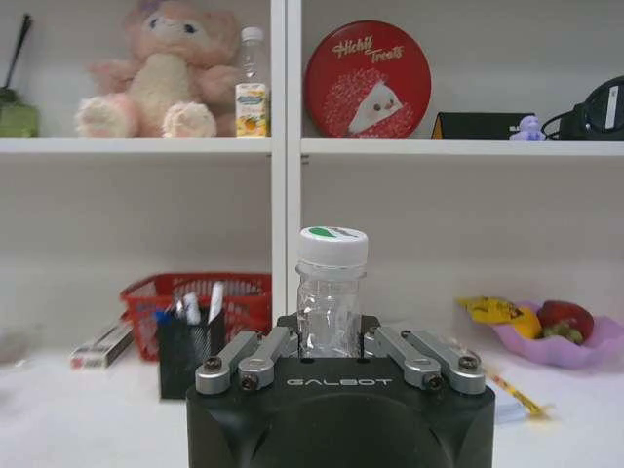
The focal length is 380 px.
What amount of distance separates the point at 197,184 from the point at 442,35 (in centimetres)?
54.1

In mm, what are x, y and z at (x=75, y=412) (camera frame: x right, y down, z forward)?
(-292, 223, 478)

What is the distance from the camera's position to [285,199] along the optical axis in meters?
0.507

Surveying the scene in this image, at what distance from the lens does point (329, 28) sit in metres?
0.701

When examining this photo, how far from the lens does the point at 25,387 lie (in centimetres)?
54.0

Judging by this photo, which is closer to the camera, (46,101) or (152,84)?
(152,84)

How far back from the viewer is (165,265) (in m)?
0.771

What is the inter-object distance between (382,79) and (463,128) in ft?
0.521

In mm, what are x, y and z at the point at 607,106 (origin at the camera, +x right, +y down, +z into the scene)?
(434, -187, 545)

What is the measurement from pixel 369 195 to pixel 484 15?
39.2cm

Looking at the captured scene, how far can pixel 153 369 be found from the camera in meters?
0.594

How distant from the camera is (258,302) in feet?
1.936

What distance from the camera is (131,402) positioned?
50.3 cm

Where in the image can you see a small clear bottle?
(331, 292)

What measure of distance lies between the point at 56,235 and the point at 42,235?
1.09 inches

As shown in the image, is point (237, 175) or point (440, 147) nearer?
point (440, 147)

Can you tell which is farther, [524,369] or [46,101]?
[46,101]

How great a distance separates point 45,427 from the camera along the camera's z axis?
0.448 metres
